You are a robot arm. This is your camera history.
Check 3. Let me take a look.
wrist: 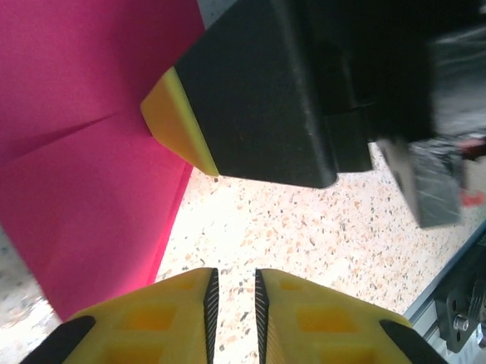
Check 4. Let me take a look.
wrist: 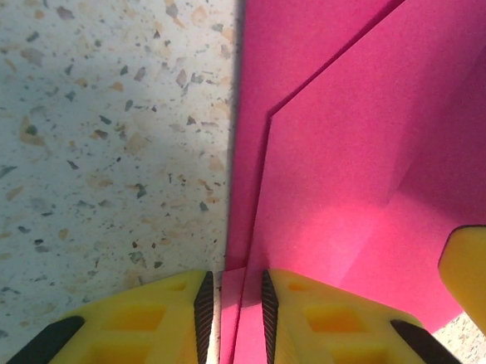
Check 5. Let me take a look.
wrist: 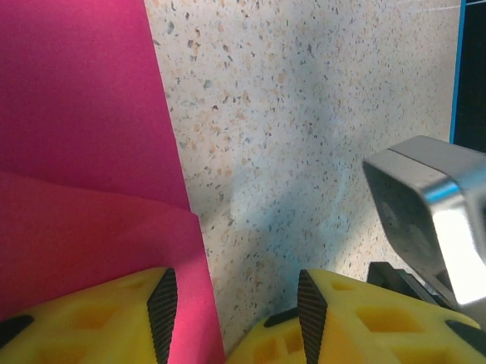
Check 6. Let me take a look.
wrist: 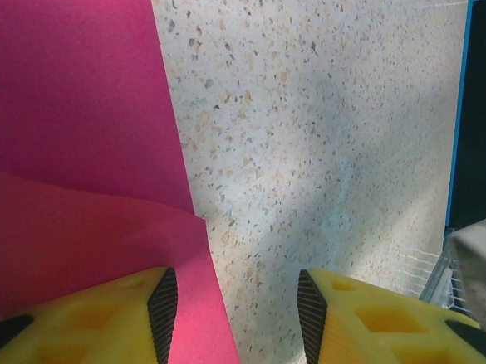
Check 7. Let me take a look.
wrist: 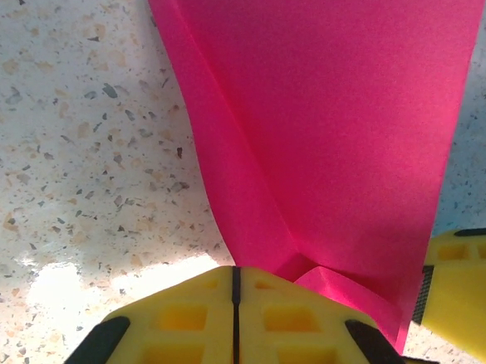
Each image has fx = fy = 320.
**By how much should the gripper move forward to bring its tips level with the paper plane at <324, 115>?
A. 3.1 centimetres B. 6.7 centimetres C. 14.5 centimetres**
A

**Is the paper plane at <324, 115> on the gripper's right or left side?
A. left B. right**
B

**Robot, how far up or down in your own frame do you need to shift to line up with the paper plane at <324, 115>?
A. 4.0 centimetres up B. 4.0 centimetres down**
A

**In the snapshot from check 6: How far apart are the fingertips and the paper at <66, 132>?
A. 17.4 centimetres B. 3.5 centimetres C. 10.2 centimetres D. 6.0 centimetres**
D

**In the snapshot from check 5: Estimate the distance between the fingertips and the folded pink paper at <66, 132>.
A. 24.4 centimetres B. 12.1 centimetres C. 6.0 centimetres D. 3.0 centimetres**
C

